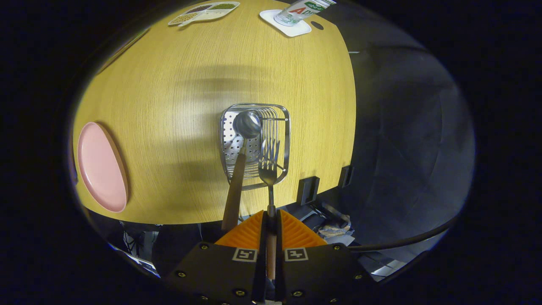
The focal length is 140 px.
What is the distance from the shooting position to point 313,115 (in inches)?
12.23

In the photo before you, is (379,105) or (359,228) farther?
(359,228)

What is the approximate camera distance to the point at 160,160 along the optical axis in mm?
180

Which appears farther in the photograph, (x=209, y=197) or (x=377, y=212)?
(x=377, y=212)

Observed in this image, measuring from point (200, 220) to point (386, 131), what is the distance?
0.827 metres

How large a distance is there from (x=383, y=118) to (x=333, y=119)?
0.410 m

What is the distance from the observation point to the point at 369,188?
2.348 feet

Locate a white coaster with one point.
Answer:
[292, 25]

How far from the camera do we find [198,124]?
0.654ft

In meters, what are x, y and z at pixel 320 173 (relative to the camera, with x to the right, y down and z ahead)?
(0.134, 0.053, 0.385)

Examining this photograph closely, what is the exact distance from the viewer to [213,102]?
20.0cm

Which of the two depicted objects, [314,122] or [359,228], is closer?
[314,122]

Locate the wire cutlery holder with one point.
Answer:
[285, 140]

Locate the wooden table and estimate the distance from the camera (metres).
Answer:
(170, 106), 0.164 metres

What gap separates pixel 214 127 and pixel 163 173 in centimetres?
13.5

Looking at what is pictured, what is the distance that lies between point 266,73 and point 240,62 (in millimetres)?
58

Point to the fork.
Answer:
(268,172)

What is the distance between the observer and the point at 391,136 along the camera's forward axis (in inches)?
19.62

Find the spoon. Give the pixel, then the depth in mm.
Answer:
(248, 123), 217 mm

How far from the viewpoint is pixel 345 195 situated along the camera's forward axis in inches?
36.50

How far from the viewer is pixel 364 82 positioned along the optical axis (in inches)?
19.53

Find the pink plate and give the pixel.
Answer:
(102,165)

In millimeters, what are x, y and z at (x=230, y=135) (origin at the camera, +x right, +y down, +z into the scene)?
(-75, -44, 226)
